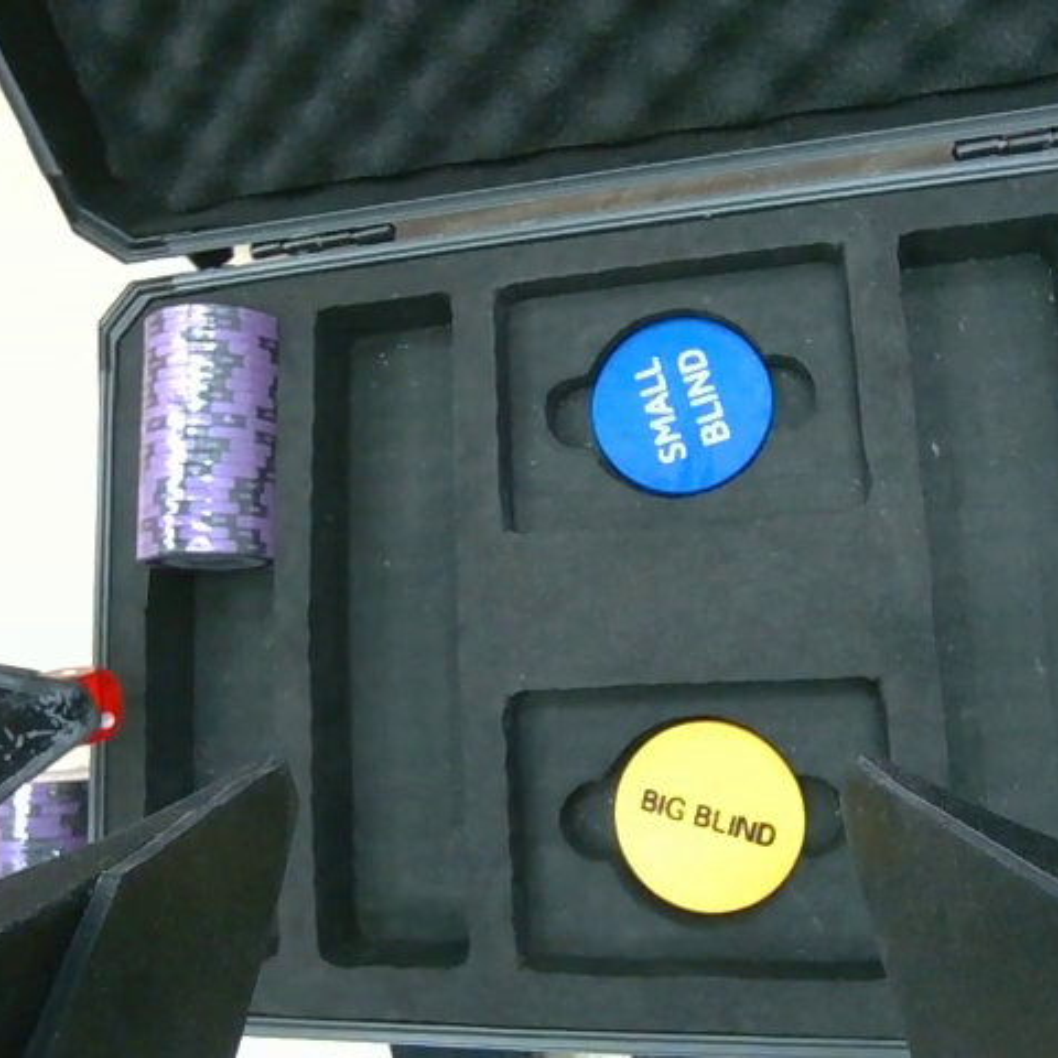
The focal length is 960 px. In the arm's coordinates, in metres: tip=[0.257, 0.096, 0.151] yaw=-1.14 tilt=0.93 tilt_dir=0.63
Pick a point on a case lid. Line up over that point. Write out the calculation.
Case lid: pixel (232, 120)
Where the gripper would land: (672, 745)
Gap right in the image ≈ -0.114 m
Gap up in the image ≈ 0.170 m
Image right, in the arm's axes = (cos(yaw), sin(yaw)) = (cos(-1.14), sin(-1.14)) = (0.418, -0.909)
Image up, in the arm's axes = (-sin(yaw), cos(yaw)) = (0.909, 0.418)
Move = gap right · image right + gap up · image up = -0.114 · (0.418, -0.909) + 0.170 · (0.909, 0.418) = (0.107, 0.175) m
Target = tip + move = (0.257, 0.096) + (0.107, 0.175) = (0.364, 0.271) m
Length of the move = √(0.107² + 0.175²) = 0.205 m
Lined up before moving (within 0.02 m)? 0.205 ≥ 0.02, so no
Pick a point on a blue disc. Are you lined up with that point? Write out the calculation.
Blue disc: pixel (686, 386)
Where the gripper would land: (672, 745)
Gap right in the image ≈ 0.006 m
Gap up in the image ≈ 0.094 m
Image right, in the arm's axes = (cos(yaw), sin(yaw)) = (cos(-1.14), sin(-1.14)) = (0.418, -0.909)
Image up, in the arm's axes = (-sin(yaw), cos(yaw)) = (0.909, 0.418)
Move = gap right · image right + gap up · image up = 0.006 · (0.418, -0.909) + 0.094 · (0.909, 0.418) = (0.088, 0.034) m
Target = tip + move = (0.257, 0.096) + (0.088, 0.034) = (0.345, 0.130) m
Length of the move = √(0.088² + 0.034²) = 0.094 m
Lined up (within 0.02 m)? 0.094 ≥ 0.02, so no
